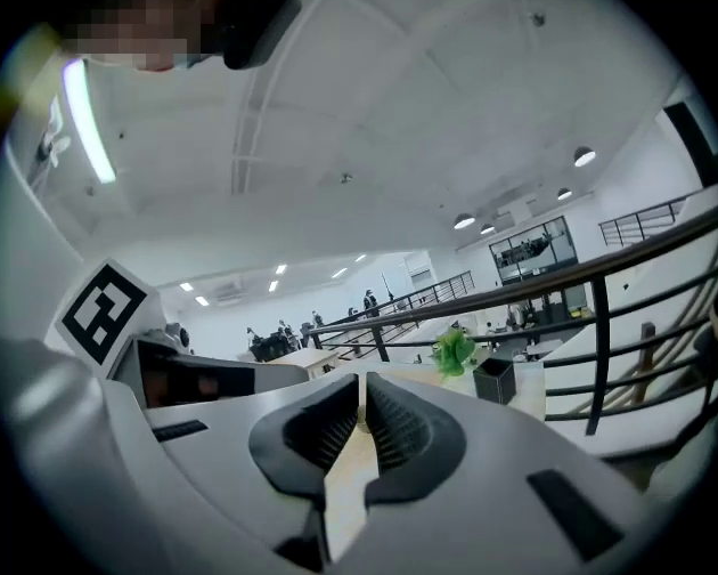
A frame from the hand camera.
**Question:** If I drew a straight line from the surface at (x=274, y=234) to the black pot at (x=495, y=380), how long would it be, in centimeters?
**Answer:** Around 303.4 cm.

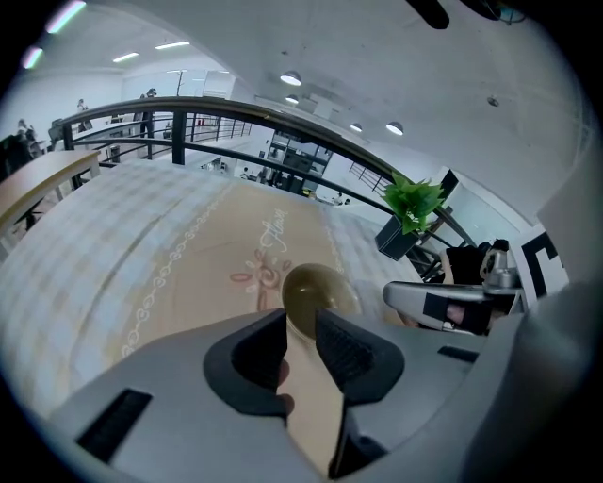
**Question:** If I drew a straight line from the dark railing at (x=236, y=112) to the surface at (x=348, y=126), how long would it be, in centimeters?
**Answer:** Around 641.7 cm.

